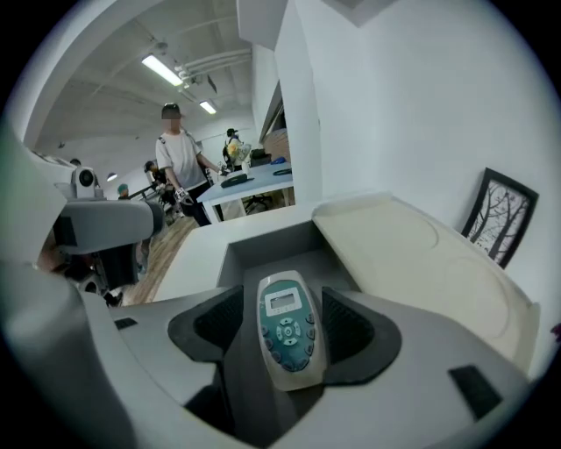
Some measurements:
The front-to-back separation from point x=269, y=204 back to point x=236, y=109 is 1.092 meters.
The front-to-back separation from point x=238, y=192 back to point x=197, y=114 is 2.666 meters.
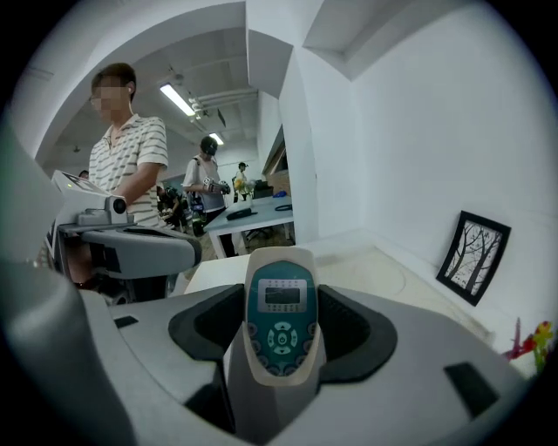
The front-to-back separation from the remote control near x=280, y=335 back to point x=289, y=196 is 1.620 meters.
The front-to-back separation from point x=305, y=279 back to point x=374, y=280 is 0.052 meters.
